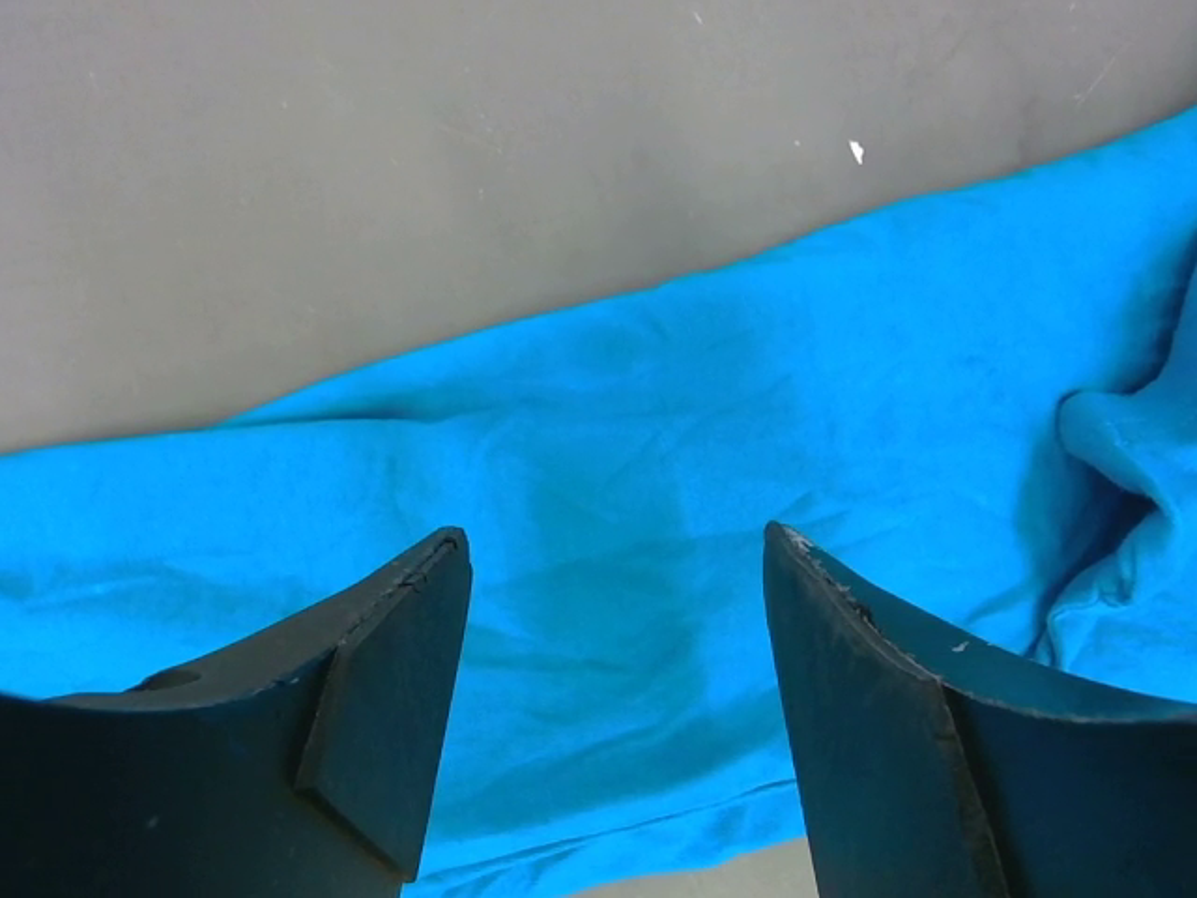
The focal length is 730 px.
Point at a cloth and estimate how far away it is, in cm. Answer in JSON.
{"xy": [857, 384], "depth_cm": 18.8}
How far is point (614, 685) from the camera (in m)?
0.183
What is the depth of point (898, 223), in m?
0.187
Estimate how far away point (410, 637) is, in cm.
10.8
